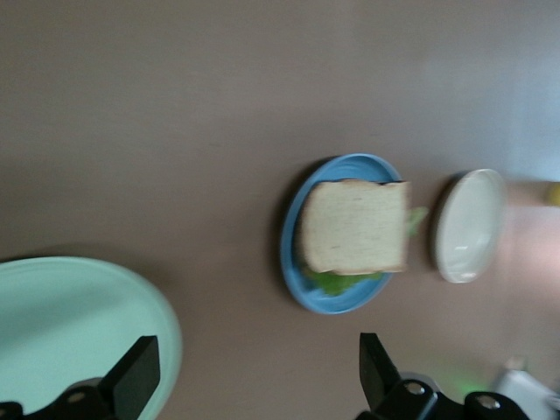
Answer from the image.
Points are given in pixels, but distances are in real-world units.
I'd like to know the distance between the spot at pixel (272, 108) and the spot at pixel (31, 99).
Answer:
20.4 cm
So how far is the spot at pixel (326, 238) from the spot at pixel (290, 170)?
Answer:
8.8 cm
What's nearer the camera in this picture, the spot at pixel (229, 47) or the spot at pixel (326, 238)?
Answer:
the spot at pixel (229, 47)
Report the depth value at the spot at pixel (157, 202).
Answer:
30.4 cm
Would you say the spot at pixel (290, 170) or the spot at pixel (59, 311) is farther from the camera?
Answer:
the spot at pixel (290, 170)
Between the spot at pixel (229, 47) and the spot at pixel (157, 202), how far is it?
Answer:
15.8 cm
